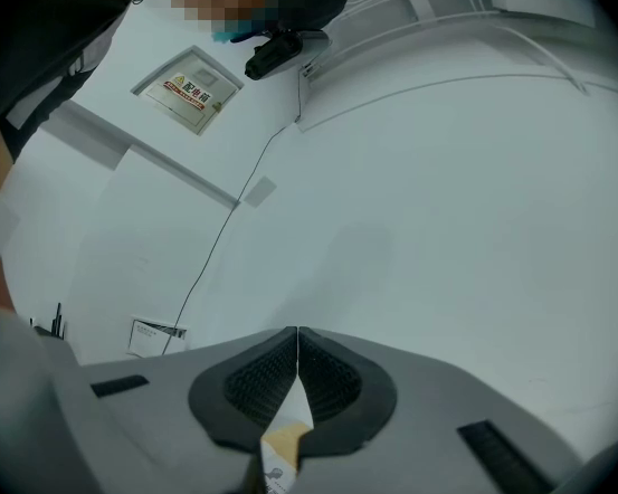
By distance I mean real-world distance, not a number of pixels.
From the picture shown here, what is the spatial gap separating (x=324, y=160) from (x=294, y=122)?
2.450 ft

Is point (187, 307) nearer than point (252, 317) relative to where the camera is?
No

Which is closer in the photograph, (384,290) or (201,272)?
(384,290)

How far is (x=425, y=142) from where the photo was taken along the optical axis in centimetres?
47.9

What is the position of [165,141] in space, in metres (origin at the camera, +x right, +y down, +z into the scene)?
(-0.715, -0.533, 0.596)

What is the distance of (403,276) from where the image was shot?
40.0 centimetres

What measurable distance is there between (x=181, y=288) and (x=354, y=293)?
2.856 ft

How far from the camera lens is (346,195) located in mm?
614

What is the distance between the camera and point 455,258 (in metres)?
0.337

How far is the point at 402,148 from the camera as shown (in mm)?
530

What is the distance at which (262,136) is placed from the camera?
0.998m

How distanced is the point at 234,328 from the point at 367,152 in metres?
0.979

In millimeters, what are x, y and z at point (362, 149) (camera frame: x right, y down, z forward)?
(235, -418, 652)

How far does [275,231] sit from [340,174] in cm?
39.3

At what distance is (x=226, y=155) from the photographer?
0.844 m

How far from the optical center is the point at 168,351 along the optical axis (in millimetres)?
621

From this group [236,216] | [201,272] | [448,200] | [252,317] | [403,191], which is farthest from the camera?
[236,216]
